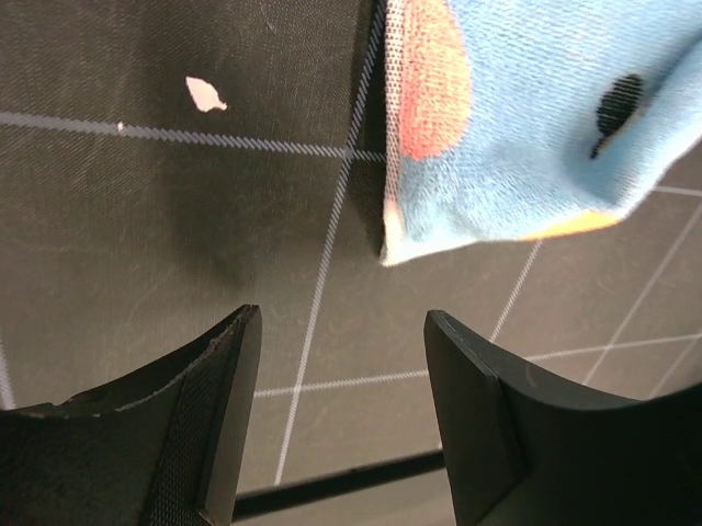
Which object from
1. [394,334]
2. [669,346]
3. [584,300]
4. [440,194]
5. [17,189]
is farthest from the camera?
[669,346]

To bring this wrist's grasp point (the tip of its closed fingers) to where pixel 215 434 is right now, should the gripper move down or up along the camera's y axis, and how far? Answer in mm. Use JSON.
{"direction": "down", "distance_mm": 20}

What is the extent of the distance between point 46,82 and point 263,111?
53 millimetres

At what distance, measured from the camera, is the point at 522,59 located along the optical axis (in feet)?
0.468

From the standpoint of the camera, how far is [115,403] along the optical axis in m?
0.068

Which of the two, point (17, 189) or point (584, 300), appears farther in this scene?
point (584, 300)

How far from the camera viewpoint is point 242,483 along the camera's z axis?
0.217 m

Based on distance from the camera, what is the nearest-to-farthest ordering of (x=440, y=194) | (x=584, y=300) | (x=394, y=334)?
(x=440, y=194) < (x=394, y=334) < (x=584, y=300)

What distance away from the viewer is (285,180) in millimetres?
139

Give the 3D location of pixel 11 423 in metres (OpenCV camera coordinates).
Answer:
(-0.034, 0.016, 0.042)

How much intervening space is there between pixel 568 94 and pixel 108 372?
19.5 centimetres

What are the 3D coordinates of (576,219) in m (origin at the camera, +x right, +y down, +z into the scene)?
(0.078, -0.016, 0.148)

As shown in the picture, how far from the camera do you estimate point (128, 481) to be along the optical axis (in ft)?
0.202

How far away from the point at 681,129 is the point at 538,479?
0.151 metres

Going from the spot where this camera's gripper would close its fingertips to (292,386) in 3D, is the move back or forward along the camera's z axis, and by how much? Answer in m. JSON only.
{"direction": "forward", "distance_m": 0.042}

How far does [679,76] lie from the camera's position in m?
0.158

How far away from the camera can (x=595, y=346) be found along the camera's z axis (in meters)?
0.274

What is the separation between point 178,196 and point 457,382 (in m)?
0.096

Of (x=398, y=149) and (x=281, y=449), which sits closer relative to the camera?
(x=398, y=149)

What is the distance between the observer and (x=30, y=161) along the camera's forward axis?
11.0 cm

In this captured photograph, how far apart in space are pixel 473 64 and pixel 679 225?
0.179 m

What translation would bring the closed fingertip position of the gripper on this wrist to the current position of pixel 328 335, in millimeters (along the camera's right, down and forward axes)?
(-7, 12, 34)

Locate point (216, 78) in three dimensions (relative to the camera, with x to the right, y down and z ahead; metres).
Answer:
(-0.037, -0.051, 0.116)

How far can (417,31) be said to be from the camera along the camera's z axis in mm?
119

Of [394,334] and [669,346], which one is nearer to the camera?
[394,334]

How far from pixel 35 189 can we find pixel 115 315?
47mm

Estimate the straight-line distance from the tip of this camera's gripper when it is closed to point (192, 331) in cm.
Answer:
5.6
